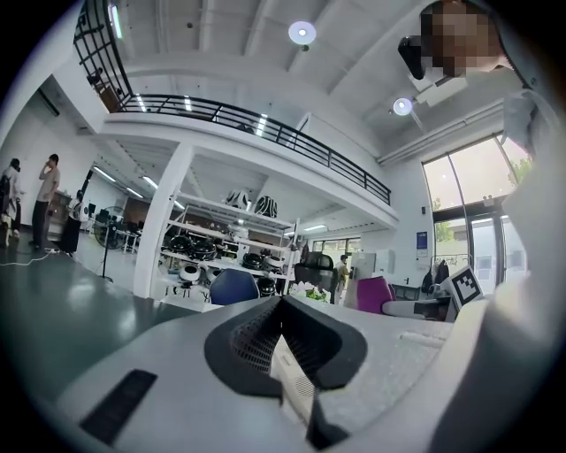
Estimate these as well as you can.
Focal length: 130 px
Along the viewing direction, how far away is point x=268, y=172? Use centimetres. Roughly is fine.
214 centimetres
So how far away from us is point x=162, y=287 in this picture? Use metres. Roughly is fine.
1.77 metres
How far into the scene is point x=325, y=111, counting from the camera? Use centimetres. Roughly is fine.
309 centimetres
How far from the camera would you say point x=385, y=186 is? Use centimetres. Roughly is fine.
323 centimetres
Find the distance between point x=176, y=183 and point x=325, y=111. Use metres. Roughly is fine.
4.25 metres
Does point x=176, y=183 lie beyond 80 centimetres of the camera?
yes
